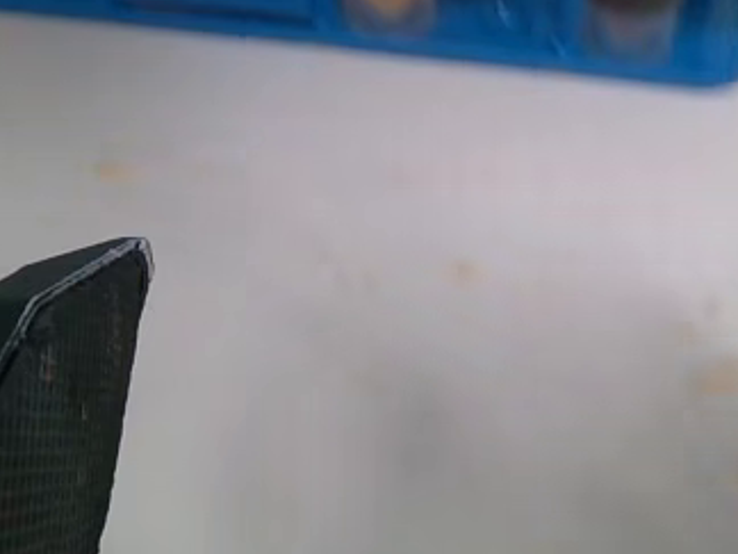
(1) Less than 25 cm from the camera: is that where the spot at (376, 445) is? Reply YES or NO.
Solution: YES
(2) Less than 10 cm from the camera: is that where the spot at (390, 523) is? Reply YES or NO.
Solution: NO
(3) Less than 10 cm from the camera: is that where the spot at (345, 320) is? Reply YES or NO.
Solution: NO
